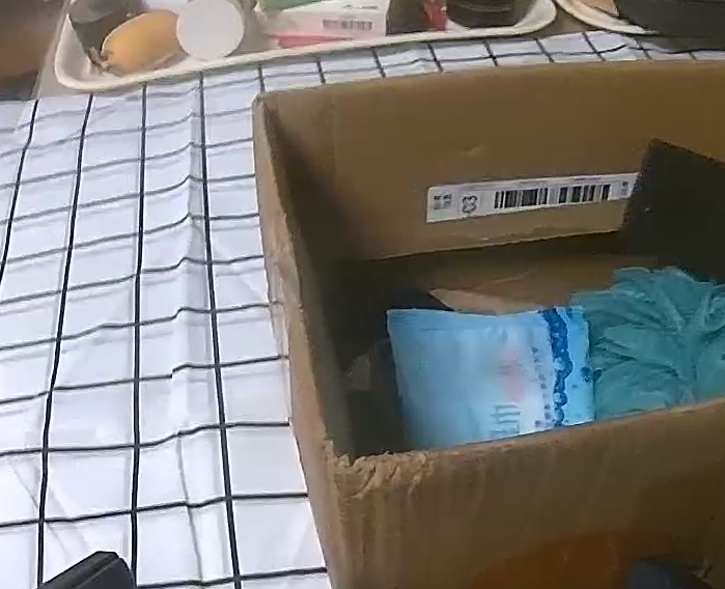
Prompt: Checking: how far is point (x=57, y=430) from my camera right now? Report lengths in meters. Tell me briefly.
Response: The distance between the lens and point (x=57, y=430) is 0.360 metres.

Prompt: Checking: how far is the teal fluffy puff located at (x=687, y=340) from my camera right now? Report lengths in meters. Answer in a sentence.
Response: The distance between the lens and the teal fluffy puff located at (x=687, y=340) is 0.270 metres.

Prompt: Checking: how far is the light blue soft pack located at (x=484, y=373) from my camera right now? Report lengths in meters. Answer in a sentence.
Response: The distance between the lens and the light blue soft pack located at (x=484, y=373) is 0.272 metres.

Prompt: Checking: how far is the cardboard box located at (x=698, y=523) from my camera right now? Report lengths in meters. Answer in a sentence.
Response: The distance between the lens and the cardboard box located at (x=698, y=523) is 0.204 metres.

